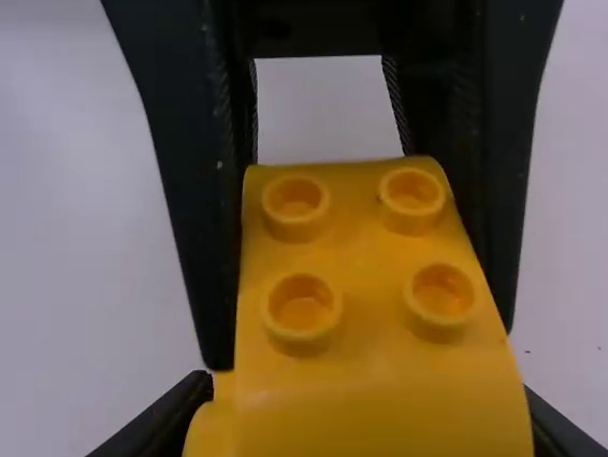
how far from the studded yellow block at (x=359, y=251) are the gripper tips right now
My estimate: 0.048 m.
